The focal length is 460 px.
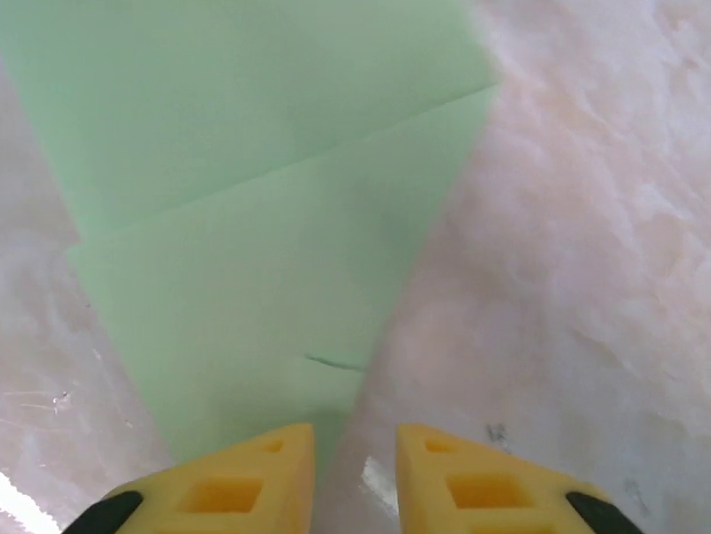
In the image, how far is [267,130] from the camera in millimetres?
136

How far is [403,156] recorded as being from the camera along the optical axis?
0.479 ft

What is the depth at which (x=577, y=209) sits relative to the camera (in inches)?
6.34

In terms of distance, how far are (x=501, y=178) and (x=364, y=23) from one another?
0.224ft

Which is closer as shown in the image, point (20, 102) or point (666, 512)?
point (20, 102)

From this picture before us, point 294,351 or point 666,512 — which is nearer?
point 294,351

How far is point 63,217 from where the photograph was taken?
118 mm

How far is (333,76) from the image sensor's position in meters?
0.143

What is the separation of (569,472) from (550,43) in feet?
0.498

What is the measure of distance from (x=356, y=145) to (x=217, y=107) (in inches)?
1.69

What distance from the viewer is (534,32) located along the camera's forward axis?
16.7cm

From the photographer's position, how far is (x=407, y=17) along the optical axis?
0.153 metres

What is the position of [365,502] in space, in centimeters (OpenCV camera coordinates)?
(0.3, 6.7, 12.8)

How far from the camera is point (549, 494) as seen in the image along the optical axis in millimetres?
62

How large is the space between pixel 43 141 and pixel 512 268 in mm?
143

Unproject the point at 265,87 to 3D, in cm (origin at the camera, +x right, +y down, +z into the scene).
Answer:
(-2.7, -5.4, 13.7)

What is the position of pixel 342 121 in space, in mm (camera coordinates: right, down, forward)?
(-4, -45, 142)

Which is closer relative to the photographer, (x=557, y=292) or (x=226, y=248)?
(x=226, y=248)

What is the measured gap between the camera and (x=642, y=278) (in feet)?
0.540

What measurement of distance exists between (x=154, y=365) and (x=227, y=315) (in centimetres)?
2.3

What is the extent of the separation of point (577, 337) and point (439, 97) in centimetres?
9.4
